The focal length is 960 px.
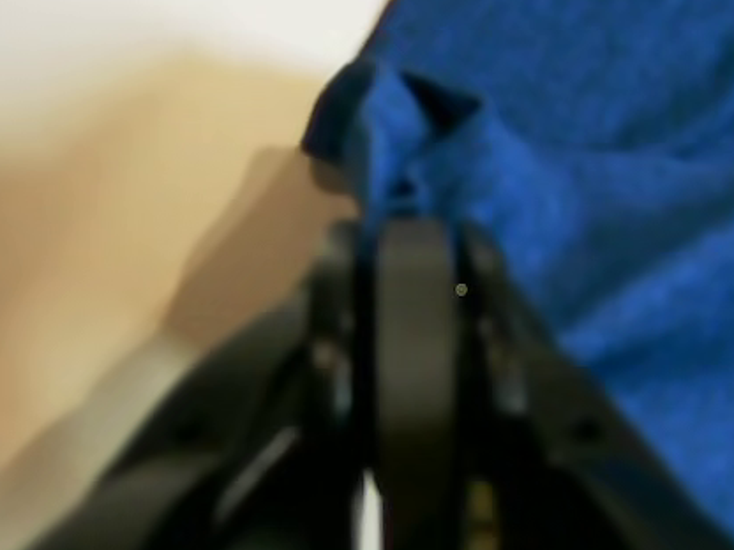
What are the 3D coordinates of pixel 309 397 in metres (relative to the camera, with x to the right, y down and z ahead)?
(-0.005, 0.012, 0.092)

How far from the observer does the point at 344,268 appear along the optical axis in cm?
11.2

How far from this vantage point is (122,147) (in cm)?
18.9

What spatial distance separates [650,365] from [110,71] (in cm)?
11.6

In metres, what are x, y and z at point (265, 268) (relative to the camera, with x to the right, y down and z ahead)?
(-0.019, -0.001, 0.185)

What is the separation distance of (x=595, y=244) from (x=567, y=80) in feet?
0.128

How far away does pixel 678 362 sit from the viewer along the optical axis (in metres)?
0.158

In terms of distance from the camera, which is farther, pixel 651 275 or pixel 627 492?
pixel 651 275

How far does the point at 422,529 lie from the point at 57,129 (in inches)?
4.85

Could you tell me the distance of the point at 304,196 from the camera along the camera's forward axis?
18.5 centimetres

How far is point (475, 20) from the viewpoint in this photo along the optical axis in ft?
0.610

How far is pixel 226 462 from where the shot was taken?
3.21 inches

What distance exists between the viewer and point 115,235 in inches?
7.35

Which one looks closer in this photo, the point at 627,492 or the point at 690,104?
the point at 627,492

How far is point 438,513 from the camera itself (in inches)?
3.94

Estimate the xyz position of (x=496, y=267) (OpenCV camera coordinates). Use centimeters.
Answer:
(1.5, -0.1, 11.2)

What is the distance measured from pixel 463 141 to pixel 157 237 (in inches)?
2.58

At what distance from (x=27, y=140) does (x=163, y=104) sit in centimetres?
2.7

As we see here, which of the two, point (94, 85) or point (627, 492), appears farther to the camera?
point (94, 85)

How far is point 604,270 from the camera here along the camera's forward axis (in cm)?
15.7
